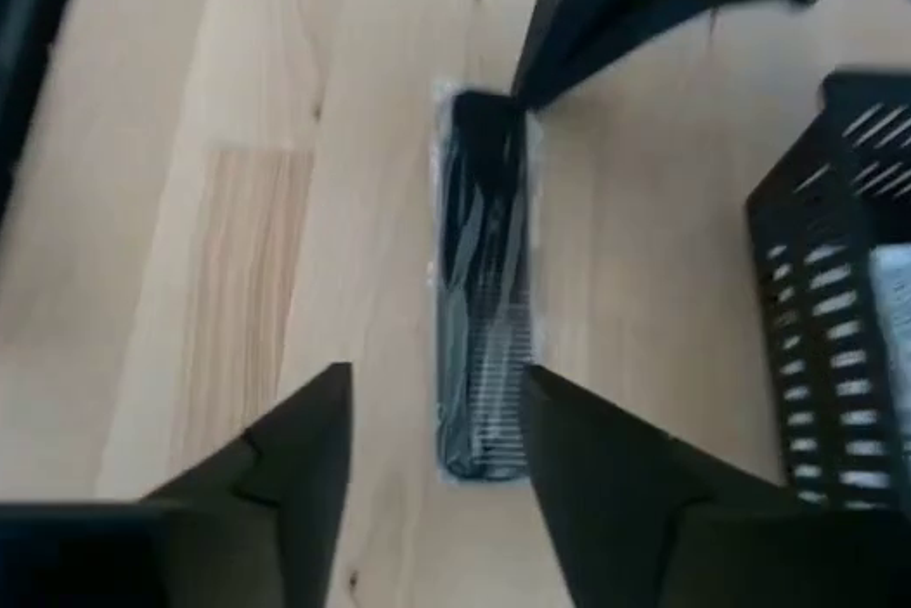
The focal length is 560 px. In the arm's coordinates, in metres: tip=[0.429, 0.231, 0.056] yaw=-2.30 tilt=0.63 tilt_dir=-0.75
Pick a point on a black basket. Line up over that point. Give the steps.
Black basket: pixel (847, 200)
Going straight down, the gripper lands at: (420, 412)
Error right in the picture ≈ 0.101 m
Error up in the picture ≈ 0.047 m
Picture right, in the arm's axes = (cos(yaw), sin(yaw)) = (cos(-2.30), sin(-2.30)) = (-0.666, -0.746)
Picture up, in the arm's axes = (-sin(yaw), cos(yaw)) = (0.746, -0.666)
Move = error right × picture right + error up × picture up = 0.101 × (-0.666, -0.746) + 0.047 × (0.746, -0.666) = (-0.032, -0.107) m
New position = tip + move = (0.429, 0.231) + (-0.032, -0.107) = (0.397, 0.124) m
Length of the move = √((-0.032)² + (-0.107)²) = 0.112 m
Lined up to begin with (within 0.02 m)? 0.112 ≥ 0.02, so no
